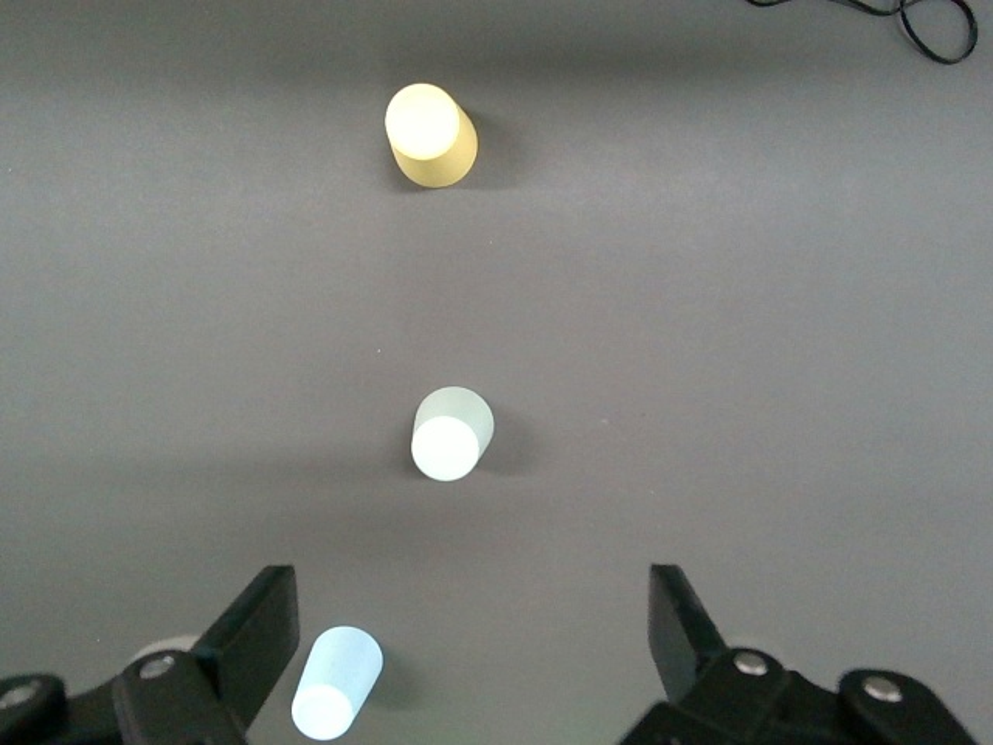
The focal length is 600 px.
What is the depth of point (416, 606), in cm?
61.9
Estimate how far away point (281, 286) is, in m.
0.565
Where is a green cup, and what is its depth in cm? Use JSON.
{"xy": [449, 433], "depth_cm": 49.9}
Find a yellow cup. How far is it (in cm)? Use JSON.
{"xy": [430, 137], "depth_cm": 44.0}
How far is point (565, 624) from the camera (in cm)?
62.1
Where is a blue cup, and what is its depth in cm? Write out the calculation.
Pixel: (337, 682)
Edges: (305, 668), (367, 699)
Span in the image = √((367 − 305)² + (699 − 668)²) = 69 px
Physical span ≈ 6.7 cm
Depth = focal length × physical span ÷ span in the image = 600 × 6.7 ÷ 69 = 58.3 cm
